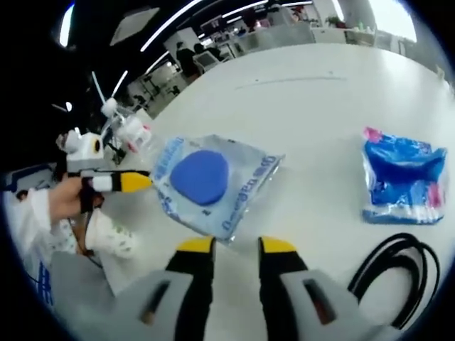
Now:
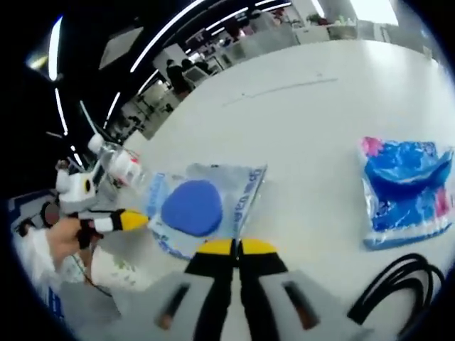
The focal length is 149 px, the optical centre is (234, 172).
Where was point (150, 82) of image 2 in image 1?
[159, 63]
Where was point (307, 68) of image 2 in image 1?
[320, 65]
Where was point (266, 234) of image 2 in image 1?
[273, 198]
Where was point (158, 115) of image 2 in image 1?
[163, 96]
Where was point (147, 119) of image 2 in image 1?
[152, 100]
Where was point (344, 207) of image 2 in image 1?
[344, 181]
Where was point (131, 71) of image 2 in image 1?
[141, 50]
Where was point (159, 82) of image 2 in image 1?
[168, 63]
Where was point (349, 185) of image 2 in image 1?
[349, 164]
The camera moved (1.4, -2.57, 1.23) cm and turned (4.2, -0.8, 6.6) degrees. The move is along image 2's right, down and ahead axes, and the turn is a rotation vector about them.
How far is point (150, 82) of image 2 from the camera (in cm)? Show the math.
Same point in image 1: (159, 63)
Lens distortion: too large to triangulate
Depth ~ 410.3 cm
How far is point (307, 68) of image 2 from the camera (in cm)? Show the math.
Same point in image 1: (320, 65)
Lens distortion: too large to triangulate
Depth ~ 29.0 cm
